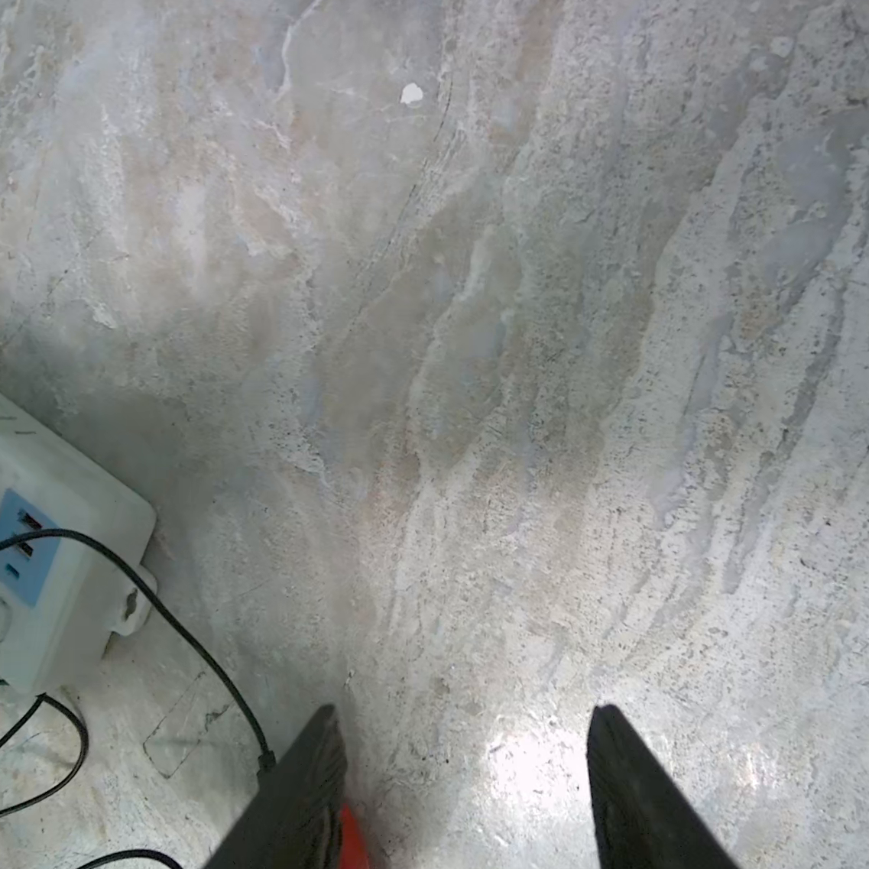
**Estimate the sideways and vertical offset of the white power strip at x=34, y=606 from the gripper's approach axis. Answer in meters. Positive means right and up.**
(-0.168, -0.056)

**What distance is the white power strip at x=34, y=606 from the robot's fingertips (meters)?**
0.198

